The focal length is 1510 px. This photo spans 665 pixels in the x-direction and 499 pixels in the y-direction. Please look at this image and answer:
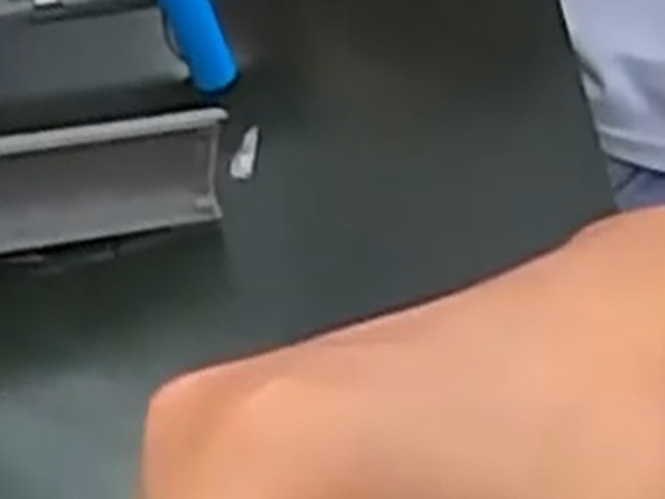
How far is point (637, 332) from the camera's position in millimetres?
262

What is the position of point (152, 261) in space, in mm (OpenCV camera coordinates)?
(-49, 3, 411)

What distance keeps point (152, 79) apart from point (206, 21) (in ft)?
0.10

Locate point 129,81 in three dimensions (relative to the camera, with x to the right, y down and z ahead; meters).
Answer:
(-0.064, -0.053, 0.471)

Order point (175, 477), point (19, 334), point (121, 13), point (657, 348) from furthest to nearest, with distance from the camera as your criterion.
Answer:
point (121, 13) > point (19, 334) > point (657, 348) > point (175, 477)

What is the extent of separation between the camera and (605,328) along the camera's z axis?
263mm

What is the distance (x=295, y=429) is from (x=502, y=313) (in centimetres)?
6.0

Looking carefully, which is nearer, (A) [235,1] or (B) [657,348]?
(B) [657,348]

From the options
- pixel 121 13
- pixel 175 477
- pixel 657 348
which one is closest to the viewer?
pixel 175 477

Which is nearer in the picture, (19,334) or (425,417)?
(425,417)

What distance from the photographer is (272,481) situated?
21.3 cm

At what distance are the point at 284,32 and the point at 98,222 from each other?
124 mm

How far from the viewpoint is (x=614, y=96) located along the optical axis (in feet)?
2.34

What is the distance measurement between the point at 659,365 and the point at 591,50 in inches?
18.26

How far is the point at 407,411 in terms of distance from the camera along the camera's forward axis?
0.748ft

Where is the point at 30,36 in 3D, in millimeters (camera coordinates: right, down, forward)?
(-91, -65, 450)

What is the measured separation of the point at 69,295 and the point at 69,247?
13 millimetres

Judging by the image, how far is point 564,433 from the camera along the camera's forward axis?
237 mm

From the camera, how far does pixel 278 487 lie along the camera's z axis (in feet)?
0.70

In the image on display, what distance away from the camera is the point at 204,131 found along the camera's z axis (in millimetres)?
401

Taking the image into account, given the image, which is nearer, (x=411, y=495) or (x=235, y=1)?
(x=411, y=495)

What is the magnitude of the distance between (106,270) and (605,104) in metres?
0.37

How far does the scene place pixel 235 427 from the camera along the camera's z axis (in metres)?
0.22
